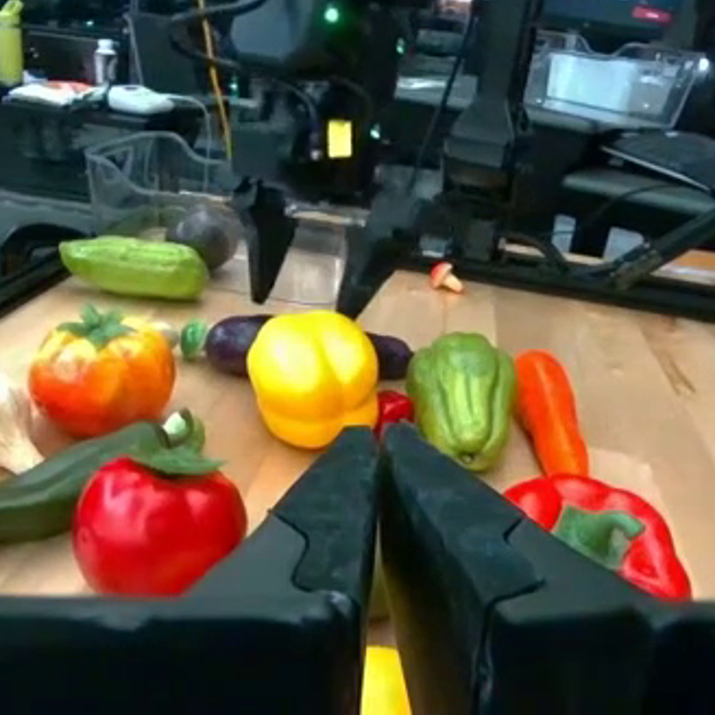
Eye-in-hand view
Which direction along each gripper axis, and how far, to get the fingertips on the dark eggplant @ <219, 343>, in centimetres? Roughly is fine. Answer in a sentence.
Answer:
The hand-frame displacement from the fingertips to the dark eggplant @ <219, 343> is 8 centimetres left, 12 centimetres down and 36 centimetres forward.
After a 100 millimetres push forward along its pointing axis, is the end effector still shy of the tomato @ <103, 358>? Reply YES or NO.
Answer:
YES
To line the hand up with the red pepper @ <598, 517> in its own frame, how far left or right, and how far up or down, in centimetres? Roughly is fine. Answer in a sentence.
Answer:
The in-plane displacement from the gripper axis to the red pepper @ <598, 517> amounts to 10 centimetres right and 10 centimetres down.
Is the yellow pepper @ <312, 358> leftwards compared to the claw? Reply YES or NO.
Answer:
YES
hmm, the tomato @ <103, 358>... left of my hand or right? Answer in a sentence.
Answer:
Horizontally, the tomato @ <103, 358> is offset from the gripper to the left.
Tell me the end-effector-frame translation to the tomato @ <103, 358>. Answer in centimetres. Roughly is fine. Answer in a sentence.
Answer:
The TCP reaches the tomato @ <103, 358> after a tool-frame translation of 13 centimetres left, 9 centimetres down and 26 centimetres forward.
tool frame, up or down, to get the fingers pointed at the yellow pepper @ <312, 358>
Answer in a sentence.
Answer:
In the tool frame, the vertical direction toward the yellow pepper @ <312, 358> is down.
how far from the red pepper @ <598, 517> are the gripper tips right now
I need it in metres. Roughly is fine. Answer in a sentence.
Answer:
The distance separating the red pepper @ <598, 517> from the fingertips is 0.19 metres.
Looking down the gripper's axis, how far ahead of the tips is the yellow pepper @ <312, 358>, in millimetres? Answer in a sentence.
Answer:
The approach depth from the fingertips to the yellow pepper @ <312, 358> is about 280 millimetres.
